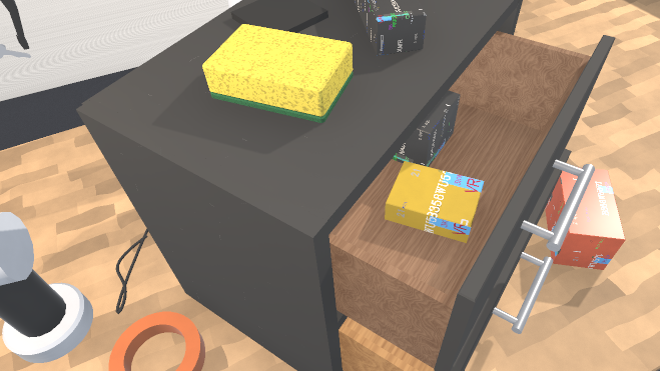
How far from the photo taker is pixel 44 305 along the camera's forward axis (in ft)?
1.876

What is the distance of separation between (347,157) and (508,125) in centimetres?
32.6

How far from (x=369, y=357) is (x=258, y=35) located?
13.03 inches

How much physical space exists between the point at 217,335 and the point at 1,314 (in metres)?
0.248

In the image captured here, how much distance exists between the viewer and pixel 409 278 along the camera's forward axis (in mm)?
332

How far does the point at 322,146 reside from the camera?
0.364 metres

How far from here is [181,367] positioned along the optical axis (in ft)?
1.849

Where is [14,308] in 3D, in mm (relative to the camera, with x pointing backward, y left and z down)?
(-541, 364, 142)

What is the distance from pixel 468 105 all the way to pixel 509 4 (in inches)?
6.14

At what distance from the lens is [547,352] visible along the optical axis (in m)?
0.573

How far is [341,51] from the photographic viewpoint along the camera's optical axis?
1.275 ft

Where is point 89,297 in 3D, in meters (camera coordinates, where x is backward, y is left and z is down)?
(-0.663, 0.341, 0.159)

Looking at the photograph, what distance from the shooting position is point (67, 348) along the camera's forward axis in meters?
0.601

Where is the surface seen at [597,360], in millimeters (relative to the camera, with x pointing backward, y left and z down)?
(-563, -328, 214)

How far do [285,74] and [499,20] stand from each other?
25.0cm

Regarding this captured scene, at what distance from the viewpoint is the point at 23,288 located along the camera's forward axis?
0.538m

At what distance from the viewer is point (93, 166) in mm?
842
